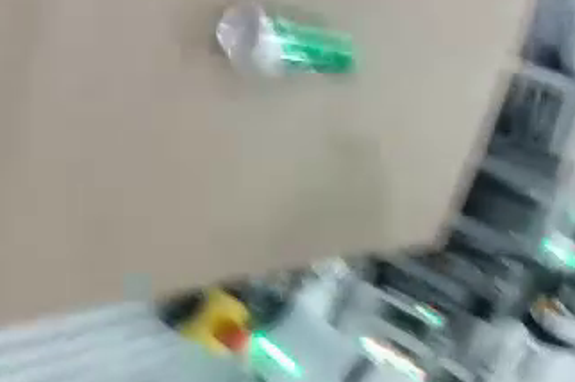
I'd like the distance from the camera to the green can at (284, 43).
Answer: about 18.9 inches
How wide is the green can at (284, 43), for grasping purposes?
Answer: about 1.9 inches
